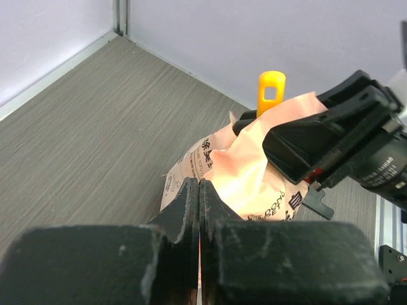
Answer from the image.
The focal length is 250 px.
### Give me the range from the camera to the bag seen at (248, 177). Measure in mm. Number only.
229

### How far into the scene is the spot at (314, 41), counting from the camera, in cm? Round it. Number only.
47

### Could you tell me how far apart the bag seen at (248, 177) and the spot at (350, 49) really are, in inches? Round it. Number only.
15

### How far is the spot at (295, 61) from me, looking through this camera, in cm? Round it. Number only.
51

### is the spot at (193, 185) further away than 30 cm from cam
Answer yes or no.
no

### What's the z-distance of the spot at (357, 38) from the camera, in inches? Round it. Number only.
17

